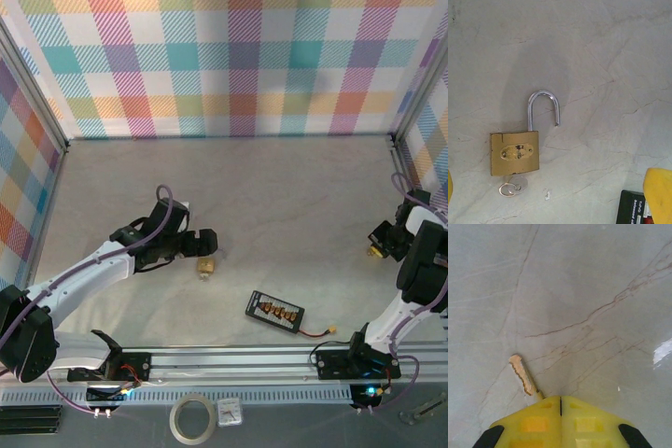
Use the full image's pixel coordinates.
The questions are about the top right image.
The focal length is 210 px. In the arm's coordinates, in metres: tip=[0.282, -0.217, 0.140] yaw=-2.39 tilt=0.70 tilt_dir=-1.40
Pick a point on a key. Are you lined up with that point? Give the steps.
Key: at (513, 186)
Going straight down, the gripper lands at: (499, 153)
Gap right in the picture ≈ 0.019 m
Gap up in the picture ≈ -0.035 m
Picture right, in the arm's axes = (cos(yaw), sin(yaw)) = (cos(-2.39), sin(-2.39)) = (-0.731, -0.683)
Picture up, in the arm's axes = (-sin(yaw), cos(yaw)) = (0.683, -0.731)
Move = gap right × picture right + gap up × picture up = 0.019 × (-0.731, -0.683) + (-0.035) × (0.683, -0.731) = (-0.038, 0.013) m
Target = tip + move = (0.282, -0.217) + (-0.038, 0.013) = (0.244, -0.204) m
Distance to move = √((-0.038)² + 0.013²) = 0.040 m
Lined up (within 0.02 m)? 0.040 ≥ 0.02, so no
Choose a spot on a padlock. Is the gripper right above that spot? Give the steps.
Padlock: at (513, 153)
Going straight down, the gripper lands at: (499, 153)
Gap right in the picture ≈ 0.013 m
Gap up in the picture ≈ 0.000 m
Picture right, in the arm's axes = (cos(yaw), sin(yaw)) = (cos(-2.39), sin(-2.39)) = (-0.731, -0.683)
Picture up, in the arm's axes = (-sin(yaw), cos(yaw)) = (0.683, -0.731)
Move = gap right × picture right + gap up × picture up = 0.013 × (-0.731, -0.683) + 0.000 × (0.683, -0.731) = (-0.010, -0.009) m
Target = tip + move = (0.282, -0.217) + (-0.010, -0.009) = (0.272, -0.226) m
Distance to move = √((-0.010)² + (-0.009)²) = 0.013 m
Lined up (within 0.02 m)? 0.013 < 0.02, so yes
